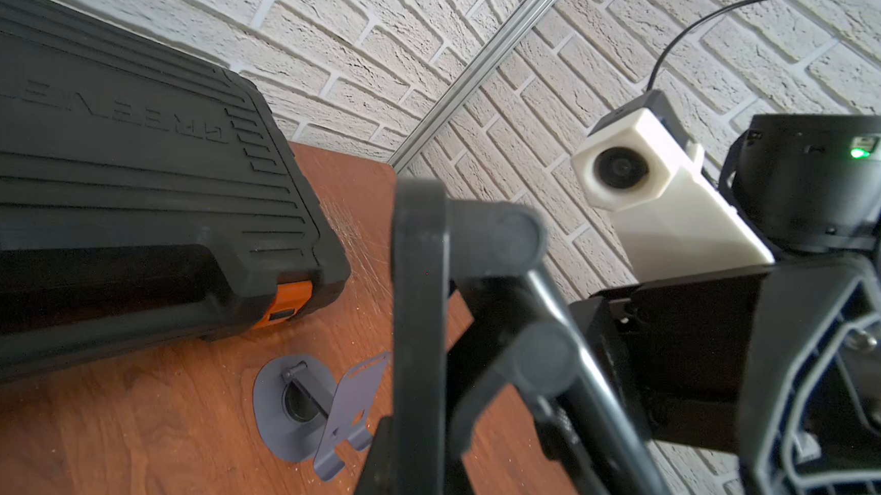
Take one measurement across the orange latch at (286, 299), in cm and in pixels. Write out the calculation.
Physical span ≈ 5.1 cm
Opposite edges: (259, 327), (305, 281)
Span in the image = √((305 - 259)² + (327 - 281)²) = 65 px
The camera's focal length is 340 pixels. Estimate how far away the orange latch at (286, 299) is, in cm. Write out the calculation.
Distance = focal length · physical span / span in the image = 340 · 5.1 / 65 = 26.7 cm
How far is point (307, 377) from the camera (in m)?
0.297
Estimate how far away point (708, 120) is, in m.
0.523
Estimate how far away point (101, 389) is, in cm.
21.5
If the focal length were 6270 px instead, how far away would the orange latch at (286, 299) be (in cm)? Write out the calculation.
Distance = focal length · physical span / span in the image = 6270 · 5.1 / 65 = 492.0 cm
